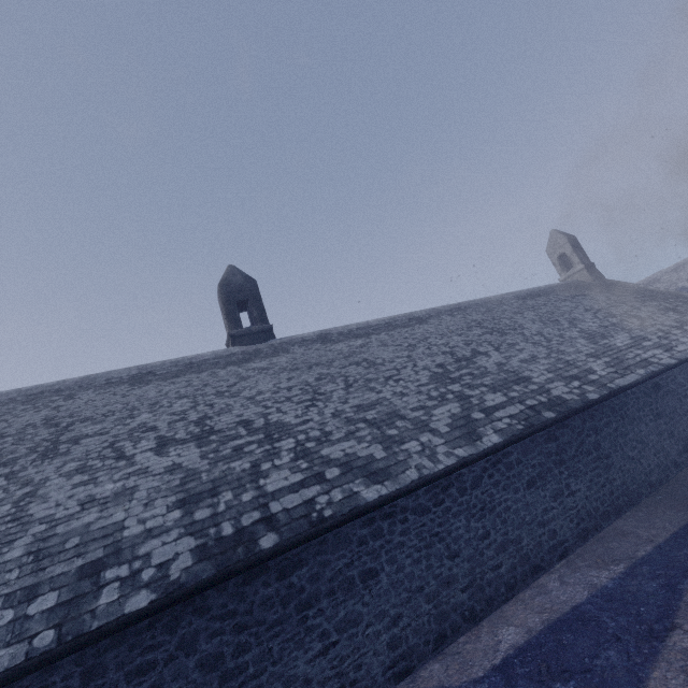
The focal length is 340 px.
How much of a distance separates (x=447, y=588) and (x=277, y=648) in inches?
134

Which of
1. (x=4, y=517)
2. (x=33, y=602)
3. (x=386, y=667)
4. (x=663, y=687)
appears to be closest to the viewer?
(x=663, y=687)

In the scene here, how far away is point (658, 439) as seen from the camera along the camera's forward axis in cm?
1072

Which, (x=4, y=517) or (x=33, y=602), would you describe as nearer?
(x=33, y=602)

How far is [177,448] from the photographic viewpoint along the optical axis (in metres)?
8.41

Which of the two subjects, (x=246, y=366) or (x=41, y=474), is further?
(x=246, y=366)

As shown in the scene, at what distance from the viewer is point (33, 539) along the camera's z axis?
619 cm

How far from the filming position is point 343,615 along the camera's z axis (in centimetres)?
613

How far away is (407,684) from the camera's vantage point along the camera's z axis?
595 cm

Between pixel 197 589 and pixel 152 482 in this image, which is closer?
pixel 197 589

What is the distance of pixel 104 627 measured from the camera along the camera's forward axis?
491 centimetres

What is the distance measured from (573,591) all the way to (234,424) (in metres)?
8.38

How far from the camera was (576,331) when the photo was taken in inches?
590

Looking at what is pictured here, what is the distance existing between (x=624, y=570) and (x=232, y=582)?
7584 mm

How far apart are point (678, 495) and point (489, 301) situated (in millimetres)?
12320

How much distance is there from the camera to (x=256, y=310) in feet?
48.8

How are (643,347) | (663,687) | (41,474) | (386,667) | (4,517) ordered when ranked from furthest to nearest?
(643,347), (41,474), (4,517), (386,667), (663,687)

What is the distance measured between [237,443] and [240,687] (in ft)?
14.6

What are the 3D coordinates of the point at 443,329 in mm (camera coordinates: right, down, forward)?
(4573, -667, 15820)

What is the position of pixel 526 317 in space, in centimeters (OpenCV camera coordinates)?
(891, -129, 1683)

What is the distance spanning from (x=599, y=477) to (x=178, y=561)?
407 inches

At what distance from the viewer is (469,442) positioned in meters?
8.48

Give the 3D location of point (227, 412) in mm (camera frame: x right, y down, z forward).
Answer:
(-3364, 1969, 9922)
